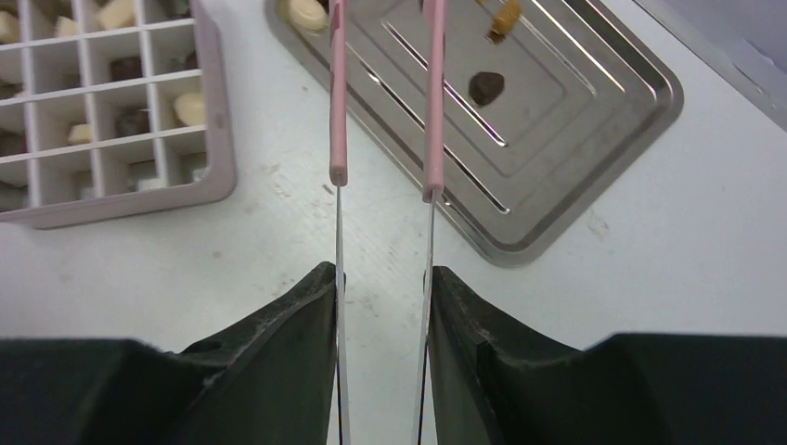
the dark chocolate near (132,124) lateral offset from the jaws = left 207 mm
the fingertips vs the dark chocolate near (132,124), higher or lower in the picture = lower
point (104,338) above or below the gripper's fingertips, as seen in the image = below
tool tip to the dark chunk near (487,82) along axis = 249 mm
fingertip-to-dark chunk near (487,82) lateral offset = right 92 mm
